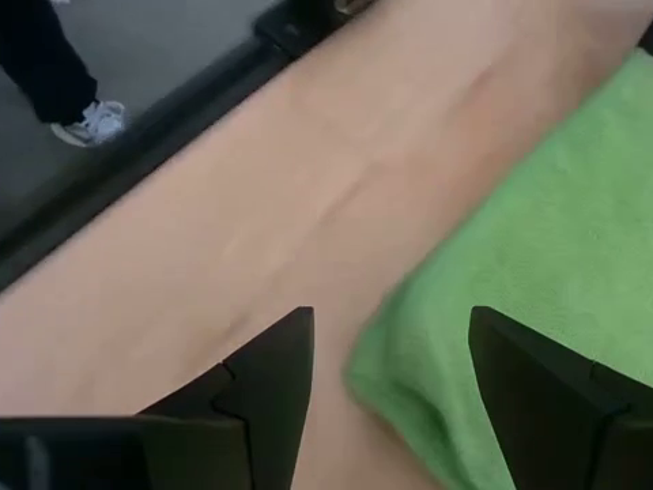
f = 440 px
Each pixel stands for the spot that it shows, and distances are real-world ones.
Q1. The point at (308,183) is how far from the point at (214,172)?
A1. approx 3.1 cm

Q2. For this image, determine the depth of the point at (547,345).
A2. The point at (547,345) sits about 8.0 cm away.

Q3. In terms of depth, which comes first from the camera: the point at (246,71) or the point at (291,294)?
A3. Going with the point at (291,294).

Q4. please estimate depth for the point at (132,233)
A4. About 14.0 cm from the camera.

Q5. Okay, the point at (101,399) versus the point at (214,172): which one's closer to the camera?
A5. That's the point at (101,399).

